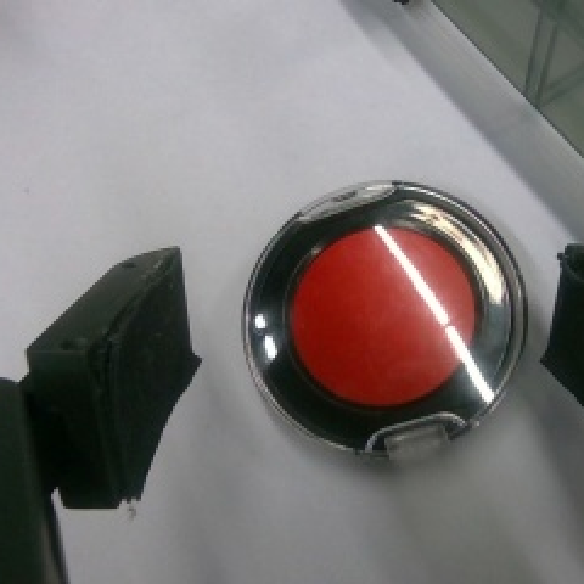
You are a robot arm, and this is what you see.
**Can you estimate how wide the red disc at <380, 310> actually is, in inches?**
1.5 in

